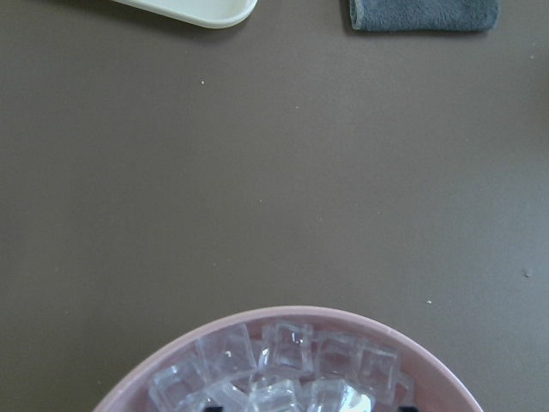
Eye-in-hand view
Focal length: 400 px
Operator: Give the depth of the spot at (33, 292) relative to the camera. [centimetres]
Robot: 24.8
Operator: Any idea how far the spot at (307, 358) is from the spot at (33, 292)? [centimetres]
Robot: 17.7
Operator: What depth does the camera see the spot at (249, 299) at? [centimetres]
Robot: 26.5
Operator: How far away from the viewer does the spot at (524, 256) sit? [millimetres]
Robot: 298
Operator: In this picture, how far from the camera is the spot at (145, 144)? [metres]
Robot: 0.275
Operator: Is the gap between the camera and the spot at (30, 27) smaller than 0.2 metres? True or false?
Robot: False
